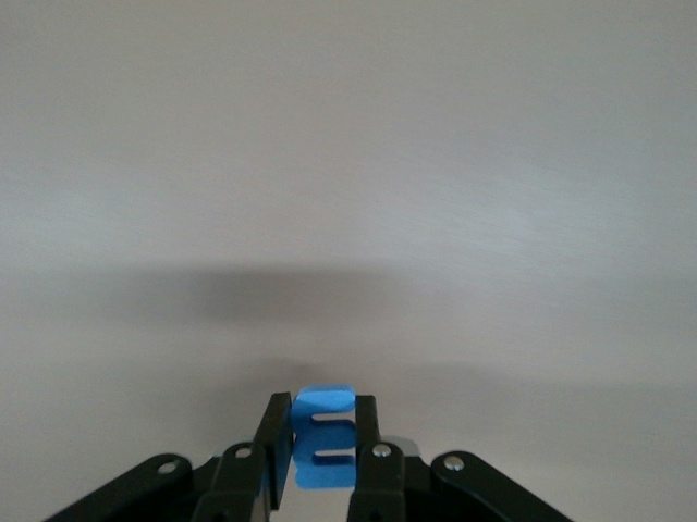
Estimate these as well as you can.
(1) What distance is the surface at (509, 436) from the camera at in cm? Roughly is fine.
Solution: roughly 22 cm
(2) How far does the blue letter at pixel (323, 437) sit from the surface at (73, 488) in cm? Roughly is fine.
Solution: roughly 18 cm
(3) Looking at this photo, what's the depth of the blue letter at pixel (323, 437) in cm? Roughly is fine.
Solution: roughly 14 cm
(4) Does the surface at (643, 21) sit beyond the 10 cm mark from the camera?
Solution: yes
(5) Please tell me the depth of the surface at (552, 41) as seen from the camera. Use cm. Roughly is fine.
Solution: roughly 21 cm
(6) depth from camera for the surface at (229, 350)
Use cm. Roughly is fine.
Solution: roughly 22 cm
